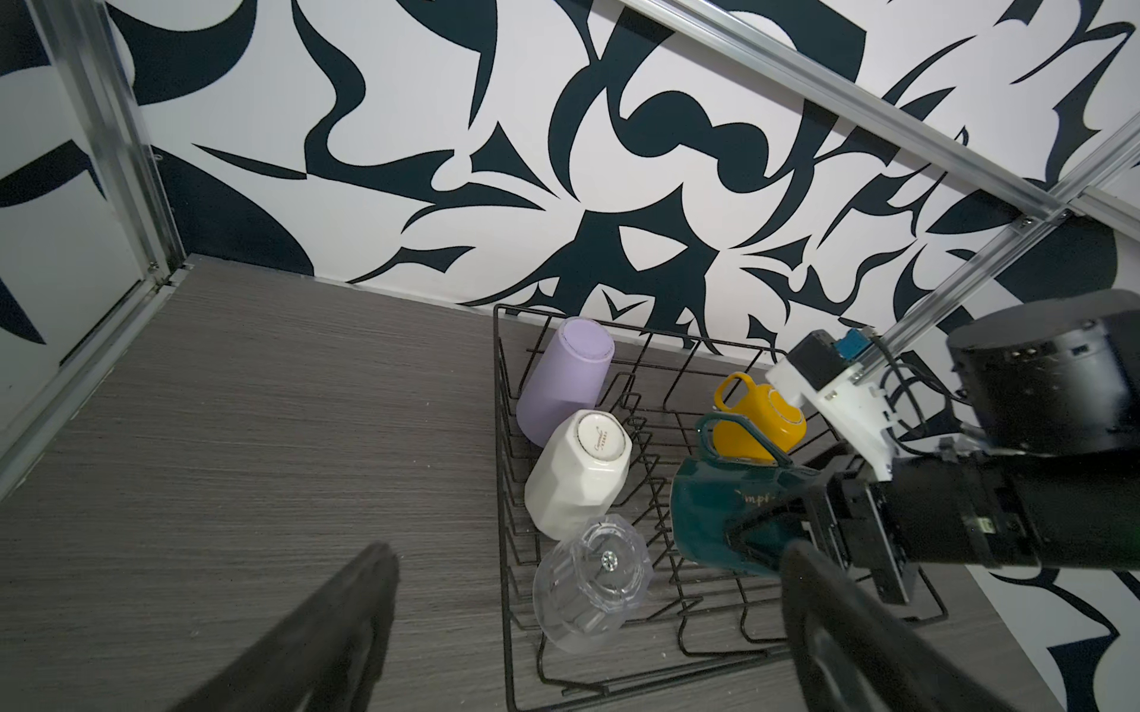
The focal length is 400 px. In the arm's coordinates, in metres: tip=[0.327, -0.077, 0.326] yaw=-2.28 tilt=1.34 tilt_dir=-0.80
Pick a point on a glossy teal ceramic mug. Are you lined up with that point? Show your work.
Glossy teal ceramic mug: at (726, 502)
Going straight down, the gripper lands: below the picture
Gap right in the picture: about 0.167 m
Gap up in the picture: about 0.113 m
Picture right, in the arm's axes = (cos(yaw), sin(yaw)) = (cos(-2.28), sin(-2.28)) = (-0.651, -0.759)
Picture up, in the arm's axes = (-sin(yaw), cos(yaw)) = (0.759, -0.651)
Move = gap right * picture right + gap up * picture up = 0.167 * (-0.651, -0.759) + 0.113 * (0.759, -0.651) = (-0.023, -0.200) m
Target = tip + move = (0.327, -0.077) + (-0.023, -0.200) = (0.304, -0.277) m
Distance to move = sqrt((-0.023)^2 + (-0.200)^2) = 0.201 m
Lined up (within 0.02 m)? 0.201 >= 0.02, so no
